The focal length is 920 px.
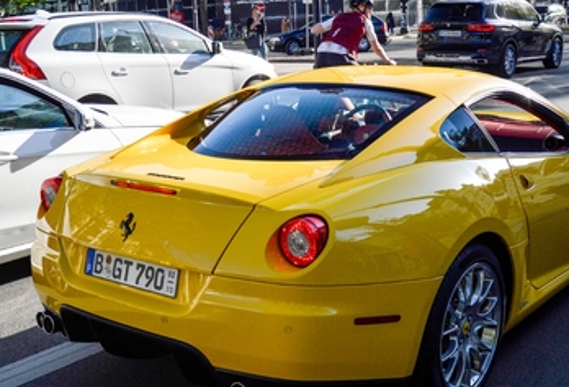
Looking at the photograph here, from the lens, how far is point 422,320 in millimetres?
3477

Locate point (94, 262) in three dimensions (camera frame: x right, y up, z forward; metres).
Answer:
(-0.77, -0.28, 3.72)

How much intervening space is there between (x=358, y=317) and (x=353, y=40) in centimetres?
786

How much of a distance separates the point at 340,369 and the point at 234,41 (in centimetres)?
5524

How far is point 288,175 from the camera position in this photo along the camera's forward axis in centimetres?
365

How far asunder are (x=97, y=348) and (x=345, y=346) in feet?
6.01

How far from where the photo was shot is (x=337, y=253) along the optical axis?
10.7ft

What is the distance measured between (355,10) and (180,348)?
311 inches

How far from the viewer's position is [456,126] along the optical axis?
4118mm

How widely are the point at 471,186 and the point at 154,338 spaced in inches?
57.5

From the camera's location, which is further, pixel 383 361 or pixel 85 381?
pixel 85 381

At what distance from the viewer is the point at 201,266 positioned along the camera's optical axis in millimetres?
3354

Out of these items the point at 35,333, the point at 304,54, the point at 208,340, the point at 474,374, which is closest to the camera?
the point at 208,340

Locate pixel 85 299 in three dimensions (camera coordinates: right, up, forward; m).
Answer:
(-0.80, -0.43, 3.68)

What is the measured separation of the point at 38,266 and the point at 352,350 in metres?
1.52

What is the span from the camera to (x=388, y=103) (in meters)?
4.20

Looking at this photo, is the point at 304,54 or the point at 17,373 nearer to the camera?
the point at 17,373

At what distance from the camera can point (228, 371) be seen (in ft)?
10.8

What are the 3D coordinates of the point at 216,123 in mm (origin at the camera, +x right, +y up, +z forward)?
(-337, 349, 4582)

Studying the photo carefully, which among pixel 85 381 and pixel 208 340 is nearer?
pixel 208 340

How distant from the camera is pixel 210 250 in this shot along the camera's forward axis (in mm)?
3357

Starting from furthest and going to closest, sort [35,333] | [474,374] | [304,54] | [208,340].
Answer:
[304,54] → [35,333] → [474,374] → [208,340]

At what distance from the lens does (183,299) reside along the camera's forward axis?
338cm
